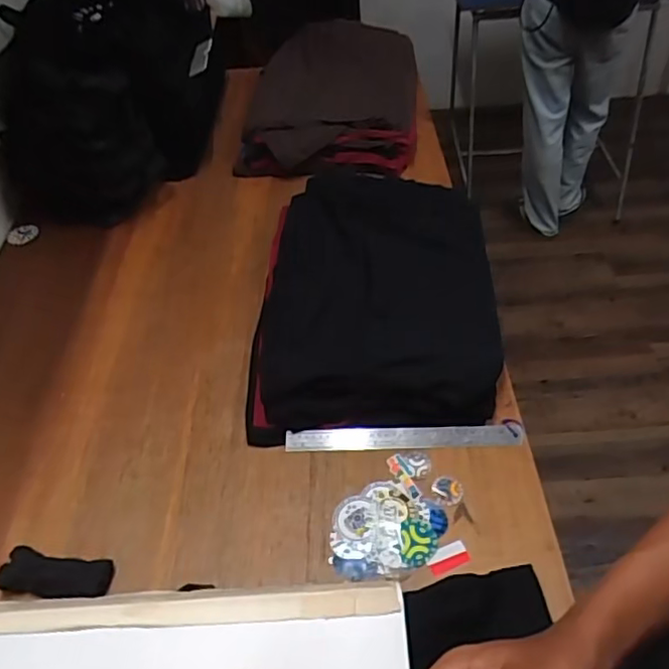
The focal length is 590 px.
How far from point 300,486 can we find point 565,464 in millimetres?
1089

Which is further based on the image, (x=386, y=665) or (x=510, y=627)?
(x=510, y=627)

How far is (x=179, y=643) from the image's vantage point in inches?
20.54

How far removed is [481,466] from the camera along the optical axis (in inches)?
31.08

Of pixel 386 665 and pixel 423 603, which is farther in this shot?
pixel 423 603

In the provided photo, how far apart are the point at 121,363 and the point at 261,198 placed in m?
0.467

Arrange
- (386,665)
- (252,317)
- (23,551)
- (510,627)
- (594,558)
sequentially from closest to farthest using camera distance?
(386,665), (510,627), (23,551), (252,317), (594,558)

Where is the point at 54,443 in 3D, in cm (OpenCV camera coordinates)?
(-40.1, 15.7, 88.0)

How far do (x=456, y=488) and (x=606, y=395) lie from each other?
120.9 cm

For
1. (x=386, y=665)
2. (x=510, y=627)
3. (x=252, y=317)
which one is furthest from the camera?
(x=252, y=317)

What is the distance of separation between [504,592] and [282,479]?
31.1cm

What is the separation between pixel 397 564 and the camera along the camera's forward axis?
0.714 metres

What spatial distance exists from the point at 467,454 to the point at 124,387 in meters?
0.535

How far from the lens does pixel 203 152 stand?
4.102 feet

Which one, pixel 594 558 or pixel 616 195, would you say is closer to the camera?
pixel 594 558

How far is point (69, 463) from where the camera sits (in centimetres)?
84.2

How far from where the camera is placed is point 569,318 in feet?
6.431

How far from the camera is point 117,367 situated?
38.23 inches

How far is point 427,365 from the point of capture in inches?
31.37

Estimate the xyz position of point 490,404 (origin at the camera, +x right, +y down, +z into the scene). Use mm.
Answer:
(218, 97, 812)

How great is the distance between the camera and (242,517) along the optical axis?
2.527ft

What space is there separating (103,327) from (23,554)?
408 millimetres

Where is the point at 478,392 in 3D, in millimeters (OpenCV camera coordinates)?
(198, 79, 801)
